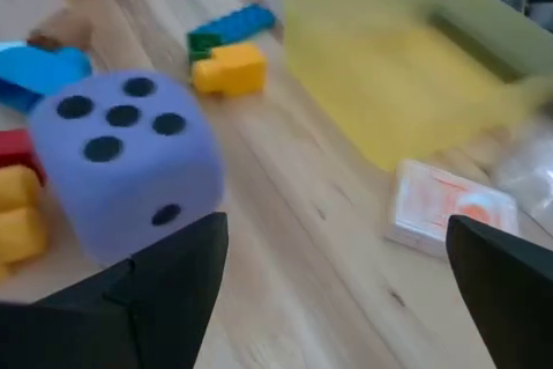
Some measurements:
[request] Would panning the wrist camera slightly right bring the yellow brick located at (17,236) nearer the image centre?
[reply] No
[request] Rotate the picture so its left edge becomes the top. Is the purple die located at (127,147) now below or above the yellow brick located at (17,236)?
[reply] Below
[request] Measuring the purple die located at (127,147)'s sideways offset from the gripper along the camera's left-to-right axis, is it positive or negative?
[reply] Negative
